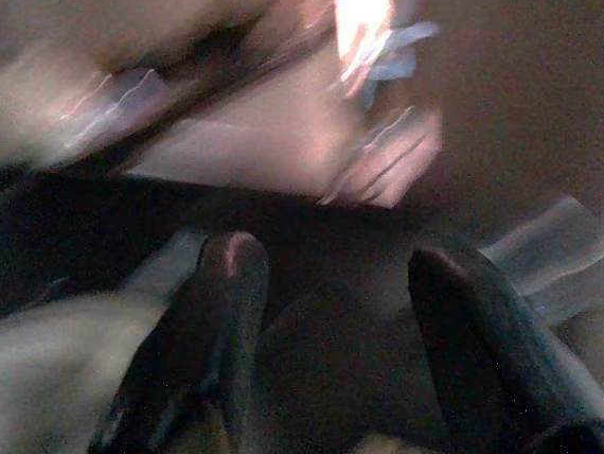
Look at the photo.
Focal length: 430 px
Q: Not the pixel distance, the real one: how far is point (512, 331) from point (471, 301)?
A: Around 0.8cm.
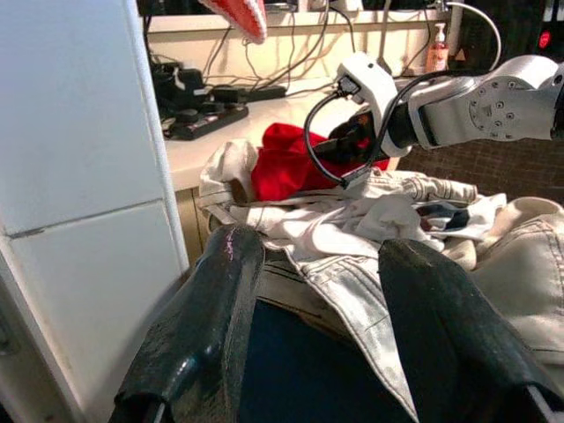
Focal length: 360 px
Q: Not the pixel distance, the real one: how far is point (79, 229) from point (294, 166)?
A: Around 24.2cm.
